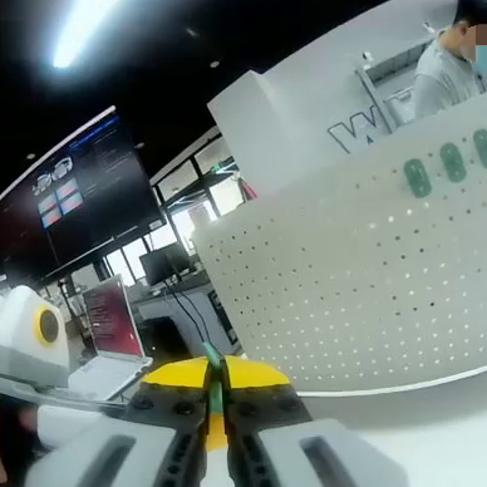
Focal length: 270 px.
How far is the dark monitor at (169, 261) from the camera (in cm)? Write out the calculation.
Physical span ≈ 54.1 cm
Endpoints: (144, 271), (186, 255)
Span in pixels = √((186 - 144)² + (271 - 255)²) = 45 px
Distance from the camera = focal length × physical span / span in pixels = 270 × 54.1 / 45 = 324.6 cm
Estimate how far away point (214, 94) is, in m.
3.027
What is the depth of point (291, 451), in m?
0.045
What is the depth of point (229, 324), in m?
2.457
